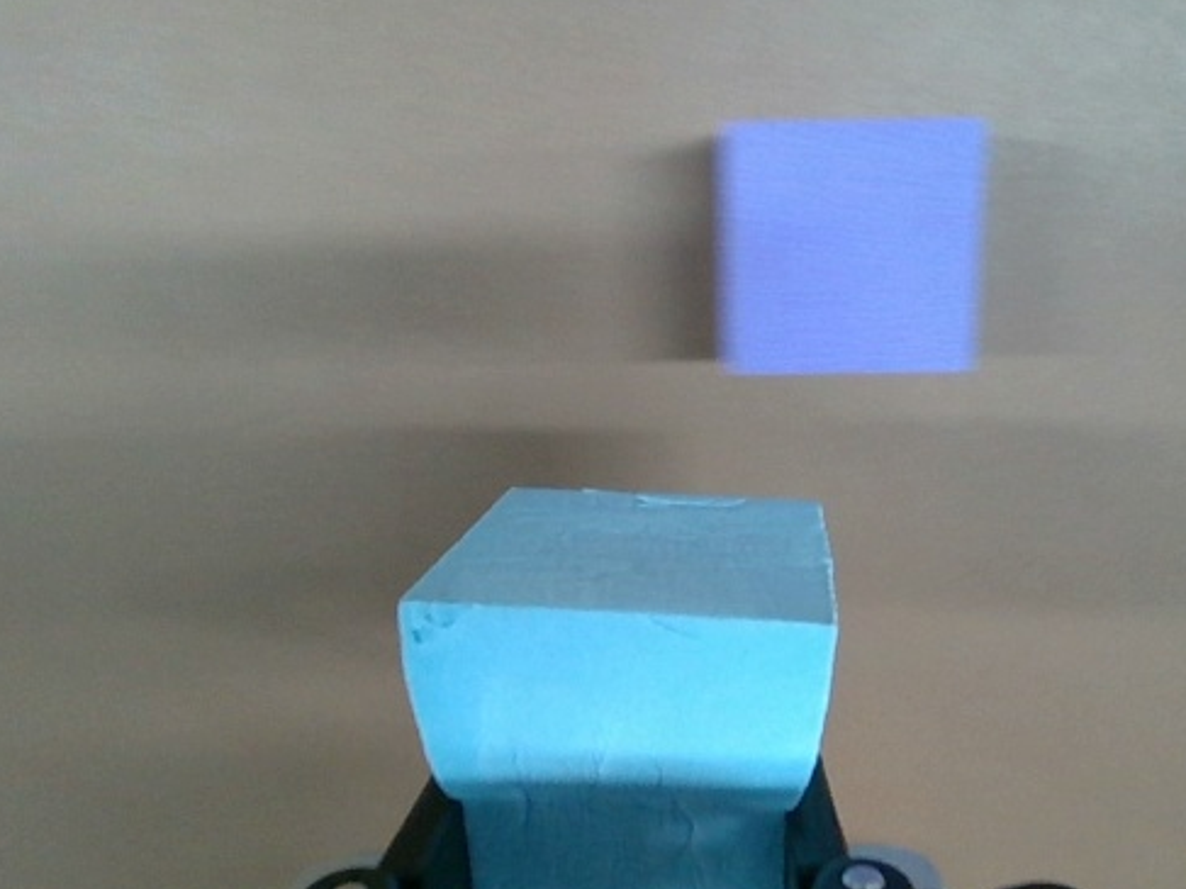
point-to-point distance the blue block seen at 624,675–the purple block seen at 851,247:
11.9 centimeters.
the purple block seen at 851,247 width estimate:
5.8 centimeters.
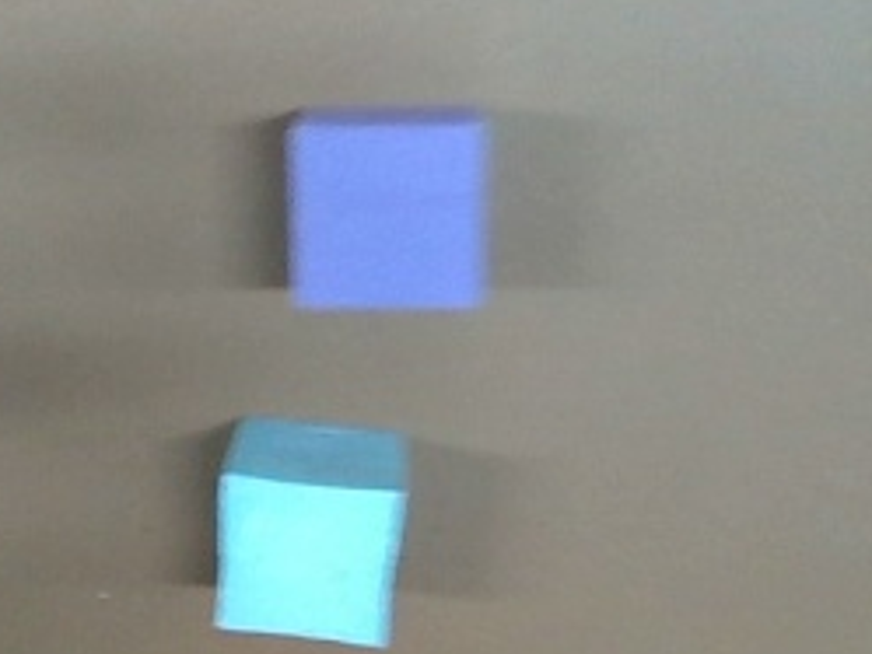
point-to-point distance the blue block seen at 306,533–the purple block seen at 386,211:
11.8 centimeters.
the blue block seen at 306,533 width estimate:
6.4 centimeters.
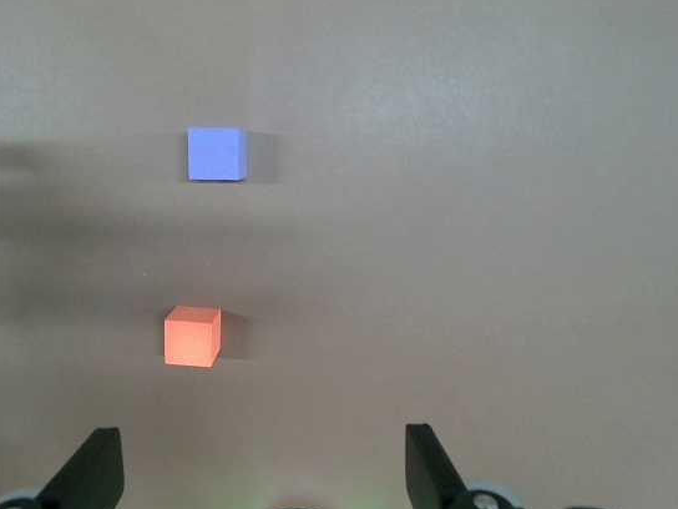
point-to-point distance the purple block seen at 216,154–the orange block seen at 193,337:
23.2 centimeters.
